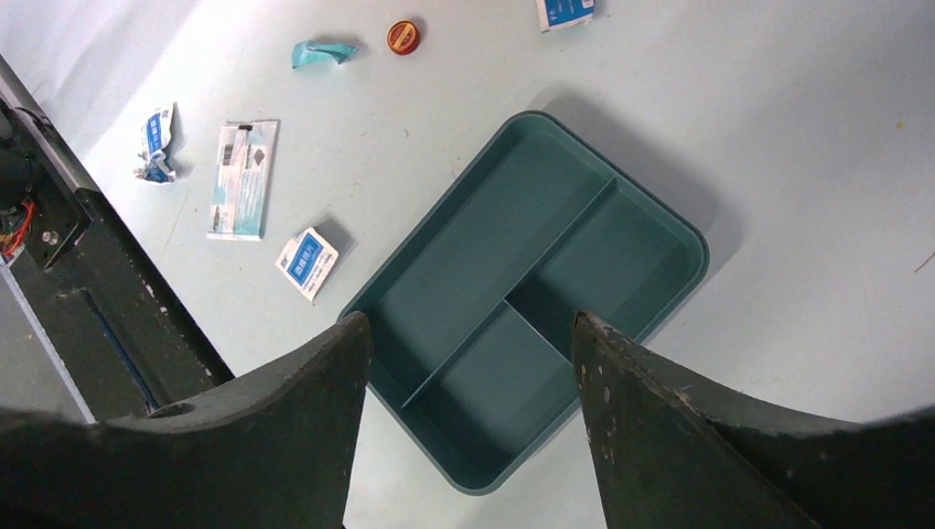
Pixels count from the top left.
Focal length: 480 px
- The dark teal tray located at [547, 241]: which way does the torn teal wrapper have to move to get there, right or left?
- right
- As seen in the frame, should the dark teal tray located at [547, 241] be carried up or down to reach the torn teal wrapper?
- up
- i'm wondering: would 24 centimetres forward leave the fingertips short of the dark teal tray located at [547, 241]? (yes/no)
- no
